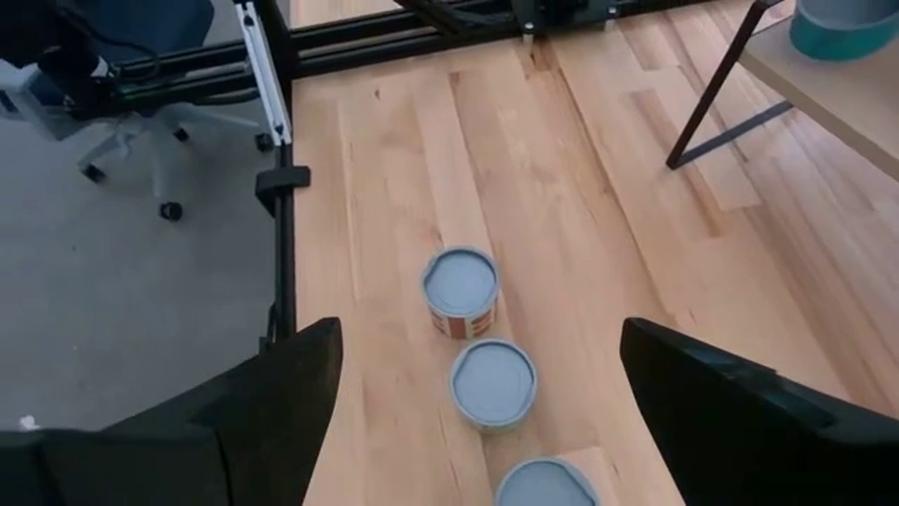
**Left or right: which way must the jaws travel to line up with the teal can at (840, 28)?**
Confirmed: right.

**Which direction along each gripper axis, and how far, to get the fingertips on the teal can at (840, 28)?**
It's 25.8 cm right, 9.3 cm up and 24.7 cm forward in the gripper's frame.

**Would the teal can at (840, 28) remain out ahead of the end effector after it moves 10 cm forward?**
Yes

